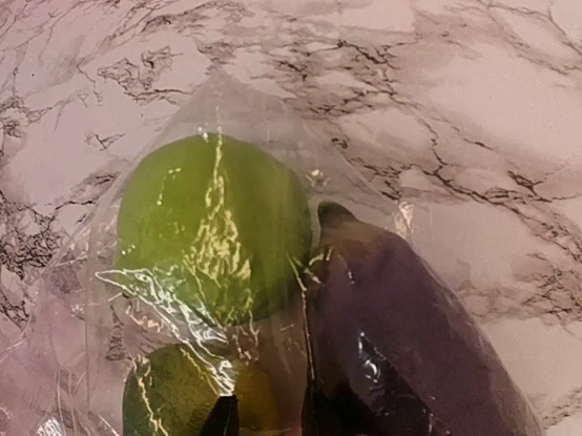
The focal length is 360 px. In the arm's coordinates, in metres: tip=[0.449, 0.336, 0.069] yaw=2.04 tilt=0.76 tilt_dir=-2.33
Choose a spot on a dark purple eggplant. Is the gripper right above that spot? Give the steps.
Dark purple eggplant: pixel (380, 368)
Spot straight below the gripper: (270, 407)
Offset right in the image ≈ 0.030 m
Offset up in the image ≈ 0.012 m
Image right, in the arm's axes = (cos(yaw), sin(yaw)) = (cos(2.04), sin(2.04)) = (-0.452, 0.892)
Image up, in the arm's axes = (-sin(yaw), cos(yaw)) = (-0.892, -0.452)
Move = offset right × image right + offset up × image up = 0.030 × (-0.452, 0.892) + 0.012 × (-0.892, -0.452) = (-0.024, 0.021) m
Goal = tip + move = (0.449, 0.336) + (-0.024, 0.021) = (0.425, 0.357) m
Length of the move = √((-0.024)² + 0.021²) = 0.032 m
Lined up (within 0.02 m)? 0.032 ≥ 0.02, so no
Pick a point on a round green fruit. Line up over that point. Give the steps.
Round green fruit: pixel (214, 233)
Spot straight below the gripper: (270, 407)
Offset right in the image ≈ -0.015 m
Offset up in the image ≈ 0.050 m
Image right, in the arm's axes = (cos(yaw), sin(yaw)) = (cos(2.04), sin(2.04)) = (-0.452, 0.892)
Image up, in the arm's axes = (-sin(yaw), cos(yaw)) = (-0.892, -0.452)
Move = offset right × image right + offset up × image up = -0.015 × (-0.452, 0.892) + 0.050 × (-0.892, -0.452) = (-0.038, -0.036) m
Goal = tip + move = (0.449, 0.336) + (-0.038, -0.036) = (0.411, 0.300) m
Length of the move = √((-0.038)² + (-0.036)²) = 0.052 m
Lined up before moving (within 0.02 m)? 0.052 ≥ 0.02, so no
